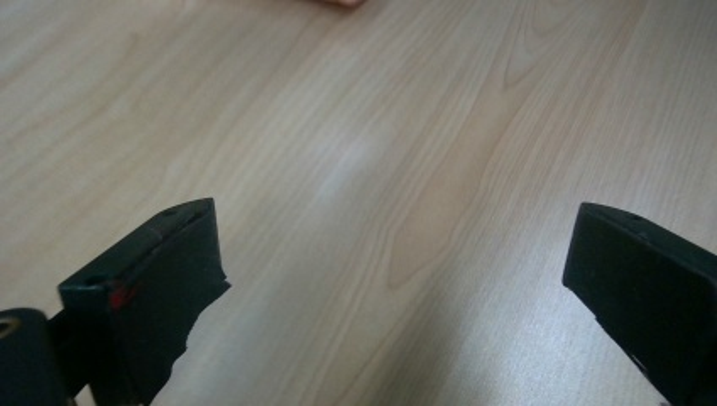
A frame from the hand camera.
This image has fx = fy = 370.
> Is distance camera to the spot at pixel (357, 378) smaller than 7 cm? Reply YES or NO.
NO
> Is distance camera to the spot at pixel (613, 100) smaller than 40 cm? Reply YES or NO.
YES
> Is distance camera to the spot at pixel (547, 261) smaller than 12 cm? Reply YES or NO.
NO
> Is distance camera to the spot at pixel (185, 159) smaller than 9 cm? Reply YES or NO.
NO
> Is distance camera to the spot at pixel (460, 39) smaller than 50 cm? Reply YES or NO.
YES
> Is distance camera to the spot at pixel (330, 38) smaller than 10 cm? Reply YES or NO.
NO
